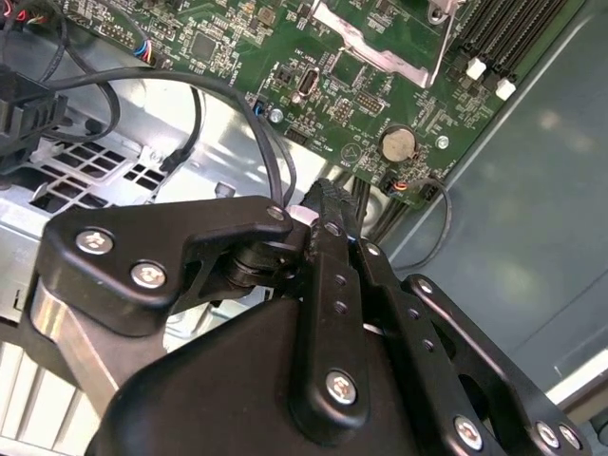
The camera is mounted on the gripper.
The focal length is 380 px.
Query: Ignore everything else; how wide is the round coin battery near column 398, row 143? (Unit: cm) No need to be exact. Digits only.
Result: 2
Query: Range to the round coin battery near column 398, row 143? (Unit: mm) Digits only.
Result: 221
